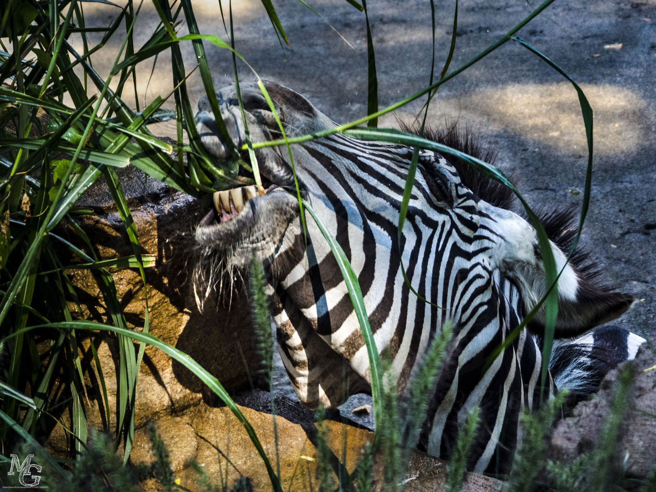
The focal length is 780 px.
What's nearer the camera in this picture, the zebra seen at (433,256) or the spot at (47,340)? the zebra seen at (433,256)
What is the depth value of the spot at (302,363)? 1.159 meters
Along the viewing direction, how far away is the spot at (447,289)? 1.117 meters
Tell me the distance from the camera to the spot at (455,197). 1.120 meters
